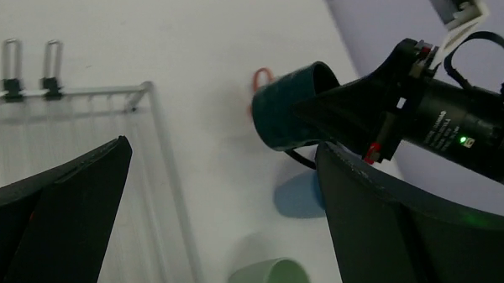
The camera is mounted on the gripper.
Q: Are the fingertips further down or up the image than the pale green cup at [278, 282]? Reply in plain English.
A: The fingertips are further up in the image.
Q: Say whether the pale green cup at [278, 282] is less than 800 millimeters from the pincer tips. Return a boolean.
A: true
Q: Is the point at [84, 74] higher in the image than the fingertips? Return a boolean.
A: True.
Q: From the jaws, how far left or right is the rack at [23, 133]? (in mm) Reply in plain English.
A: Compared with the fingertips, the rack at [23, 133] sits off to the side by 253 millimeters left.
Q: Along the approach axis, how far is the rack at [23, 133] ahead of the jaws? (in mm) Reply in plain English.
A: In the gripper's forward direction, the gap from the tips to the rack at [23, 133] measures 144 millimeters.
